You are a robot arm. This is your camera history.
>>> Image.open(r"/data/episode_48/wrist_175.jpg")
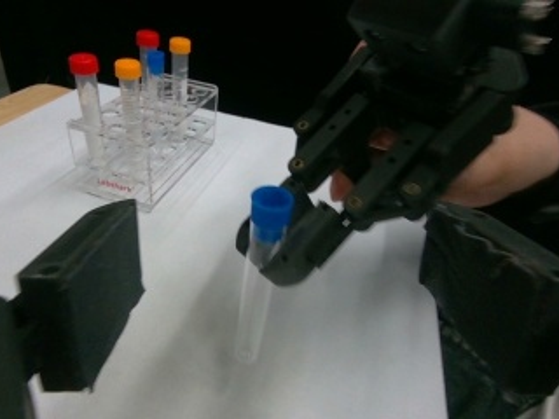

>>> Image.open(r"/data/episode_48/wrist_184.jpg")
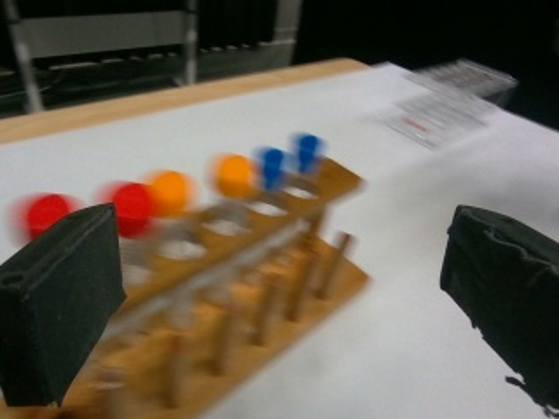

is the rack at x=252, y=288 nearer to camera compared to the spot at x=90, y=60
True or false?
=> true
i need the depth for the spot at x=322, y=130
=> The photo places the spot at x=322, y=130 at a depth of 50.1 cm.
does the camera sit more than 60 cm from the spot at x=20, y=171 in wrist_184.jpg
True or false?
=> false
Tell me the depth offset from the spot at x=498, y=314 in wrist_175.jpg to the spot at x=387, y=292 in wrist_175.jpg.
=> The spot at x=387, y=292 in wrist_175.jpg sits deeper in the scene than the spot at x=498, y=314 in wrist_175.jpg, by 24.4 cm.
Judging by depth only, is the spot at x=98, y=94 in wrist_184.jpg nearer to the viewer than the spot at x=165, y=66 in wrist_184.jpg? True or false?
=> true
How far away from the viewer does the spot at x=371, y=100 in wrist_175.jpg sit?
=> The camera sees the spot at x=371, y=100 in wrist_175.jpg at a depth of 18.6 cm.
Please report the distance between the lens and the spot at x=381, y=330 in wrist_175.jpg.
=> The spot at x=381, y=330 in wrist_175.jpg lies at roughly 28.5 cm from the camera.
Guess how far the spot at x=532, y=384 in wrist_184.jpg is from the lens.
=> From the lens, the spot at x=532, y=384 in wrist_184.jpg is about 7.3 cm away.
